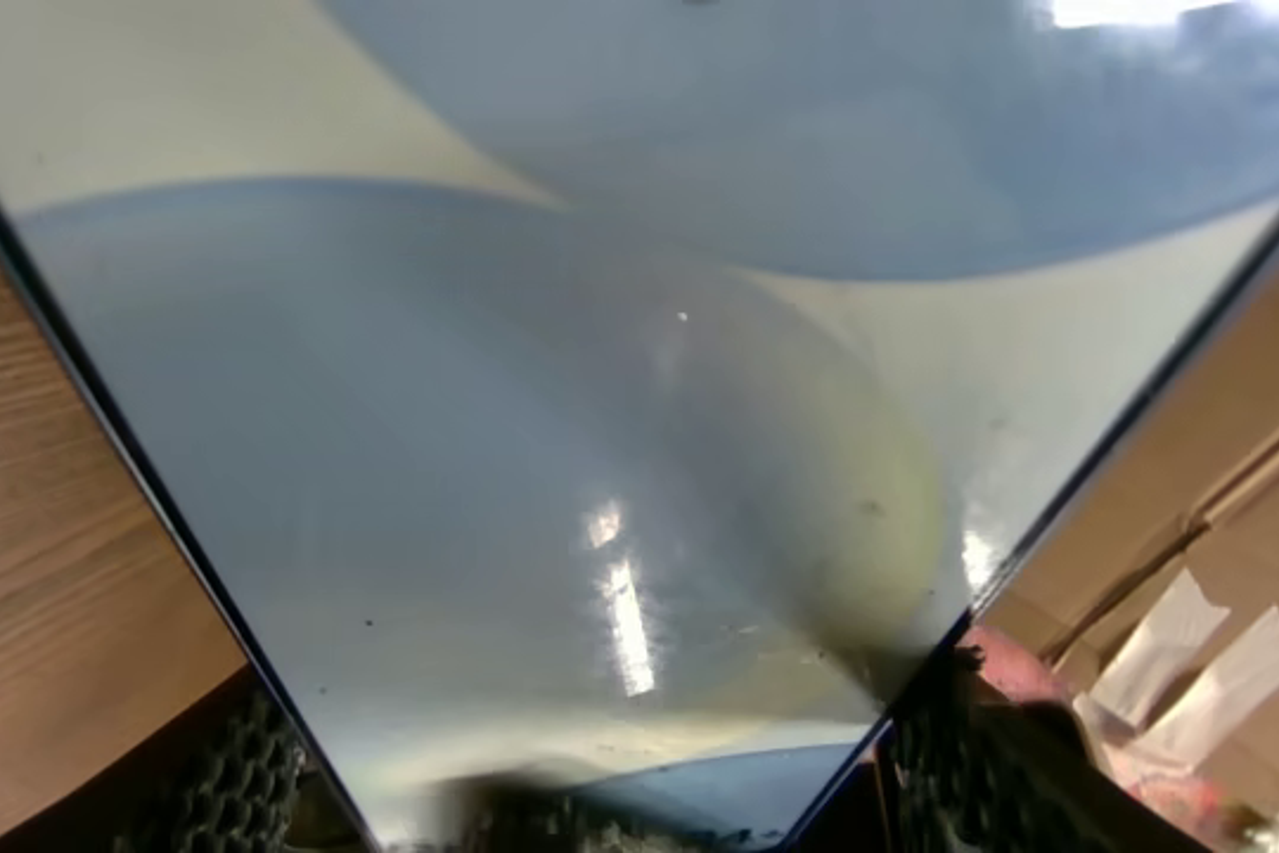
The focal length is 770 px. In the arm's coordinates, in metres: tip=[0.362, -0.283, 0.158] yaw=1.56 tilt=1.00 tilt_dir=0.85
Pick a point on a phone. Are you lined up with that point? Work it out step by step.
Phone: at (624, 328)
Where the gripper would land if lowered straight down: (562, 700)
Error right in the picture ~ 0.016 m
Error up in the picture ~ 0.050 m
Picture right, in the arm's axes = (cos(yaw), sin(yaw)) = (cos(1.56), sin(1.56)) = (0.011, 1.000)
Picture up, in the arm's axes = (-sin(yaw), cos(yaw)) = (-1.000, 0.011)
Move = error right * picture right + error up * picture up = 0.016 * (0.011, 1.000) + 0.050 * (-1.000, 0.011) = (-0.050, 0.017) m
New position = tip + move = (0.362, -0.283) + (-0.050, 0.017) = (0.312, -0.266) m
Length of the move = sqrt((-0.050)**2 + 0.017**2) = 0.053 m
Lined up (within 0.02 m)? 0.053 >= 0.02, so no
